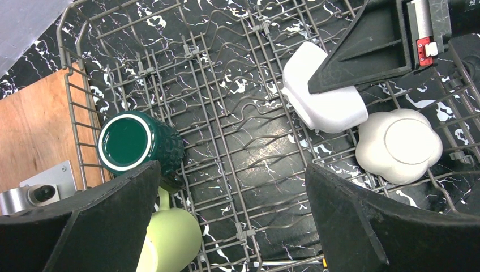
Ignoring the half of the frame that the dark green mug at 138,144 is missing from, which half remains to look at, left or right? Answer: Left.
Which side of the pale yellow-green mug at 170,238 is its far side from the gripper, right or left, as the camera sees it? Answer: Left.
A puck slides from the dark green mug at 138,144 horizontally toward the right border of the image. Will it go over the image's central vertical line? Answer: Yes.
